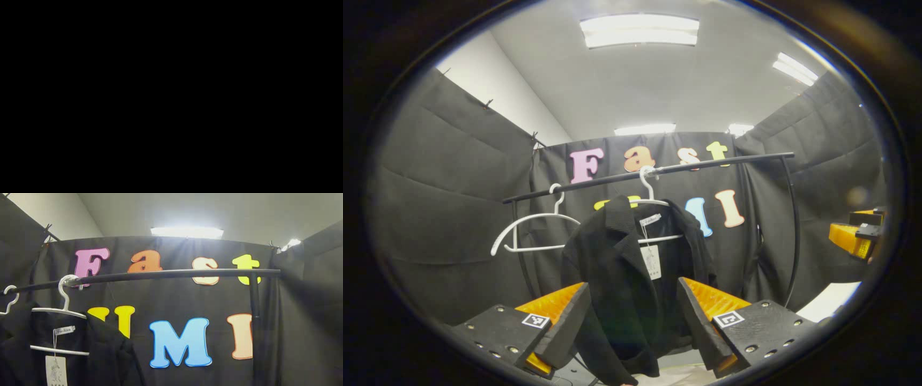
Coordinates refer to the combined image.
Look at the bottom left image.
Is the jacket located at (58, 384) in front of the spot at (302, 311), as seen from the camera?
Yes
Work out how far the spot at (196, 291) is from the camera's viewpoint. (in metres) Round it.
1.22 m
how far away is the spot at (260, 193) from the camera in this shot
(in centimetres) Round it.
206 cm
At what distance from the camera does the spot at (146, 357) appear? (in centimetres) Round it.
105 cm
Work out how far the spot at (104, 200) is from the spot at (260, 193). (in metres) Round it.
2.00 m
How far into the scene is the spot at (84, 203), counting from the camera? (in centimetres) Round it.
241 cm
